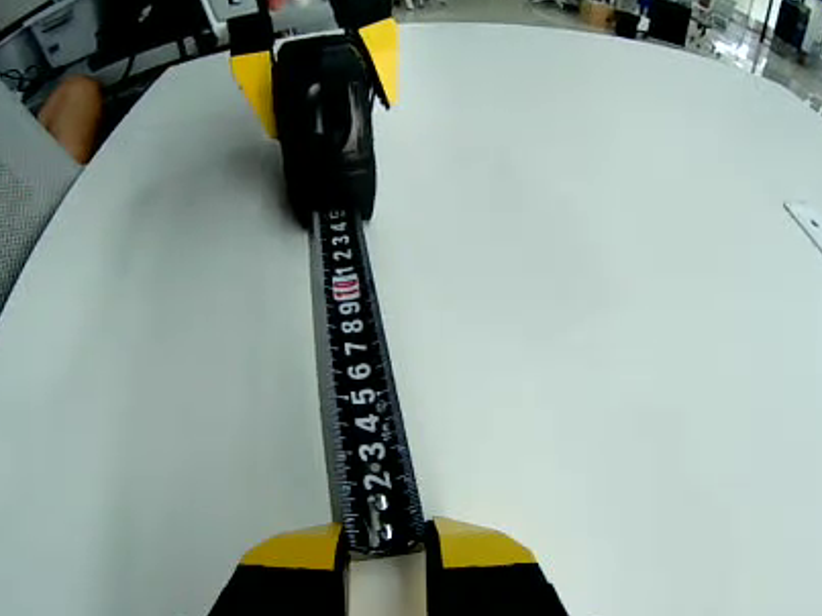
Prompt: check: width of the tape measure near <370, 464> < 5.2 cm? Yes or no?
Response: Yes

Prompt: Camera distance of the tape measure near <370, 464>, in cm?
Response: About 12.2 cm

